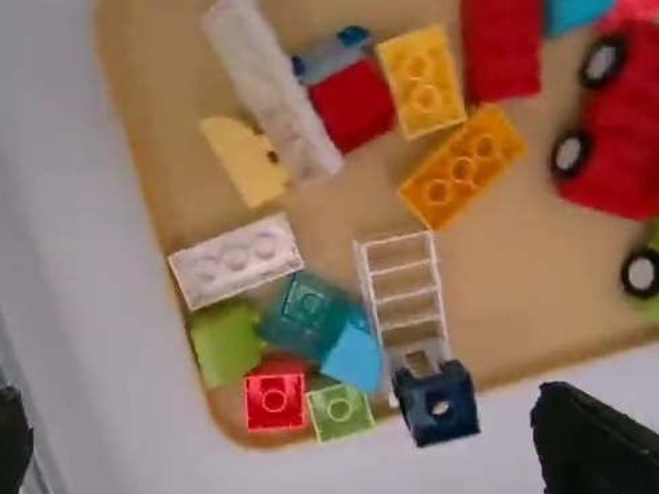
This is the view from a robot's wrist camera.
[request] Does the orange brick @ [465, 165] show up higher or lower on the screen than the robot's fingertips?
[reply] Higher
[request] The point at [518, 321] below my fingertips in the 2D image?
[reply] No
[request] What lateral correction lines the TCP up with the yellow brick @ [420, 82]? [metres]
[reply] Right 0.067 m
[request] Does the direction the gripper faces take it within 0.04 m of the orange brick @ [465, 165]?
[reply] No
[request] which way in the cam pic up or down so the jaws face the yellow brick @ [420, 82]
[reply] Up
